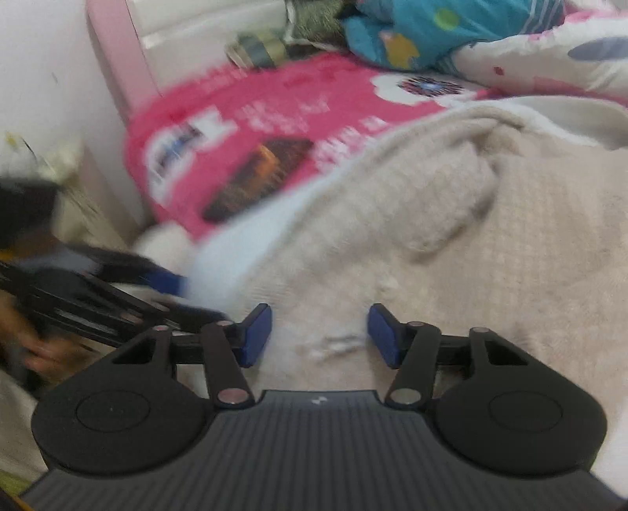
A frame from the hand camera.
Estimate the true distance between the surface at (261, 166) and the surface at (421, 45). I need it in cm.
38.9 centimetres
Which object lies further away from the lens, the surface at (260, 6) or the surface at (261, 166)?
The surface at (260, 6)
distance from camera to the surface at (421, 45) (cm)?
41.8 centimetres
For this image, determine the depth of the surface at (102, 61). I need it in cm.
57.1 centimetres
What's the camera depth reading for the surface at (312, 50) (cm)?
67.3 centimetres
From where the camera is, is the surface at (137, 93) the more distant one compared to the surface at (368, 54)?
Yes
